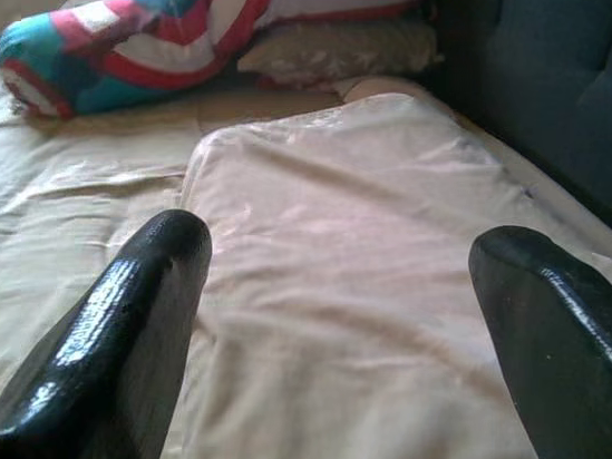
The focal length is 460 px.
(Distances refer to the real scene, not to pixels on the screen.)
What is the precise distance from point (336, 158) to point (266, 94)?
1.594 feet

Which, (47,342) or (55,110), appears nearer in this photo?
(47,342)

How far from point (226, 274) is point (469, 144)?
33.8 cm

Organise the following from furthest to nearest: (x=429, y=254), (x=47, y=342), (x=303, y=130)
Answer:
(x=303, y=130)
(x=429, y=254)
(x=47, y=342)

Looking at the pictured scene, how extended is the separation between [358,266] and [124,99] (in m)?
0.713

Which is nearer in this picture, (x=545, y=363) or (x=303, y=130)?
(x=545, y=363)

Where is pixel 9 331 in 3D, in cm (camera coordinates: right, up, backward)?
(-31.2, -10.7, -47.7)

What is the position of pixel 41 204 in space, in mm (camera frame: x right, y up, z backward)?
(-398, 38, -677)

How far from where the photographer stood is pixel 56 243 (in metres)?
0.605

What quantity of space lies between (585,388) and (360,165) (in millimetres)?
471

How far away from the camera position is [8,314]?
1.636 feet

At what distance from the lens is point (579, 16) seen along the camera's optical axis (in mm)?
582

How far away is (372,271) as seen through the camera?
38.1cm

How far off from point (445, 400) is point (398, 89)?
68.8 centimetres

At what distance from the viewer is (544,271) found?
2.98 inches

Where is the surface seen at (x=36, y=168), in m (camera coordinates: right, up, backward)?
(-0.455, 0.103, -0.757)

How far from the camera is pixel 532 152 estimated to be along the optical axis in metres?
0.717

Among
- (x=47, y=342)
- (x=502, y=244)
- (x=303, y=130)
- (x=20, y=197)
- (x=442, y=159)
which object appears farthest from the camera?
(x=20, y=197)

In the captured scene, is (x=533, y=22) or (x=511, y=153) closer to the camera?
(x=533, y=22)

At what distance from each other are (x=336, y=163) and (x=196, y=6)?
0.515 metres

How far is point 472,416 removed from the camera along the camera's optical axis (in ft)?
0.884

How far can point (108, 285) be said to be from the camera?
68mm

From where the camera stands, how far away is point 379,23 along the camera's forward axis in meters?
0.905
